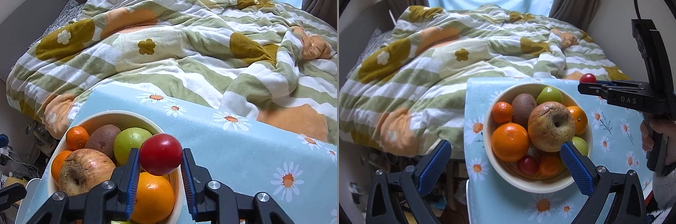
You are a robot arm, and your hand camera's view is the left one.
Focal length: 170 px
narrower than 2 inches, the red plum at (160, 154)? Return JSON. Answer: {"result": true}
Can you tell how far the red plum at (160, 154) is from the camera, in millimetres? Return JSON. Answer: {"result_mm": 101}
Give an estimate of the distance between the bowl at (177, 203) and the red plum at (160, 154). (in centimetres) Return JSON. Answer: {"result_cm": 8.5}
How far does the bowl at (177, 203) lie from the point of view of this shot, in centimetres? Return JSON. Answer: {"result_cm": 15.0}
